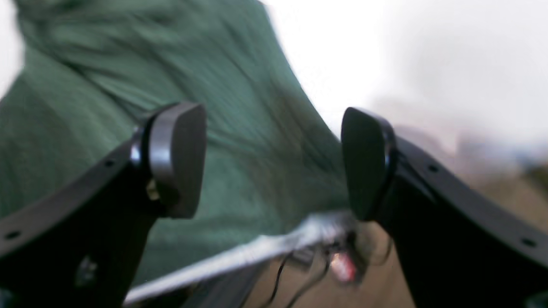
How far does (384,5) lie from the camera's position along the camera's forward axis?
16.3cm

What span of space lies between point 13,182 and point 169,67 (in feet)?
1.166

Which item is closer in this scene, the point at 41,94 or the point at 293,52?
the point at 293,52

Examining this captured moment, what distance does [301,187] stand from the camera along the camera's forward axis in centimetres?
21.6

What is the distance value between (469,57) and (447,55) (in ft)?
0.039

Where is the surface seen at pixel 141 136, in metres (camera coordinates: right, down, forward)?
(-0.038, -0.005, 0.076)

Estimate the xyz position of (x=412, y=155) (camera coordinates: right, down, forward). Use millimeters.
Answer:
(40, 0, 76)

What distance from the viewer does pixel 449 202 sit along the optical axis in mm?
59

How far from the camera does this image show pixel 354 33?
0.174m

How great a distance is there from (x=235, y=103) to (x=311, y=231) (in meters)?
0.124

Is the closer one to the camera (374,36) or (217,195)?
(374,36)

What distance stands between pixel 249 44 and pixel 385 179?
0.167 m

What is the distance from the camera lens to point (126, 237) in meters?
0.070

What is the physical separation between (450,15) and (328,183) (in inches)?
5.21

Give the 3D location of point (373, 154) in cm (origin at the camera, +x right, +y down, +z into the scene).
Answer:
(3.1, 0.0, 8.2)

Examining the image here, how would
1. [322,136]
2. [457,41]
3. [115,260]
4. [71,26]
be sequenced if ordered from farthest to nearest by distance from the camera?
[71,26] → [322,136] → [457,41] → [115,260]

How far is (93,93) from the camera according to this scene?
282 millimetres

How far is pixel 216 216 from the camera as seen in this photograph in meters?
0.251

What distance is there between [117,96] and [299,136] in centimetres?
19.7

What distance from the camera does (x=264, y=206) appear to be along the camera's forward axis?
23.2 centimetres

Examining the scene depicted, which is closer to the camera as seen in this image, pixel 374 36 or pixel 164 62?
pixel 374 36

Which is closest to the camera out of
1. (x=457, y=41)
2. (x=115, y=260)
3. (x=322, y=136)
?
(x=115, y=260)

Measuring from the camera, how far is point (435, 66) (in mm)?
162
